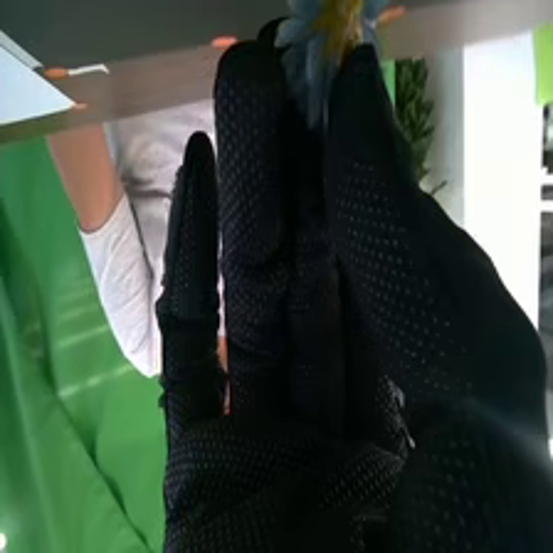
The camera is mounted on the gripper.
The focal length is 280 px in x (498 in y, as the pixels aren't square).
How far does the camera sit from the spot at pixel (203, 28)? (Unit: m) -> 0.183 metres
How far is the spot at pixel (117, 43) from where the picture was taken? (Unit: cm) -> 17.3 centimetres
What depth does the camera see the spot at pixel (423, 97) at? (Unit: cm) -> 279.5 centimetres
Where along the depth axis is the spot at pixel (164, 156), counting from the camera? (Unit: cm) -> 59.3 centimetres
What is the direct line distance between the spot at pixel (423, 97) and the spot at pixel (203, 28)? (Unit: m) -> 3.150 metres
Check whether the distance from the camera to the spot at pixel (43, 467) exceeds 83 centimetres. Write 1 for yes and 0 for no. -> 1
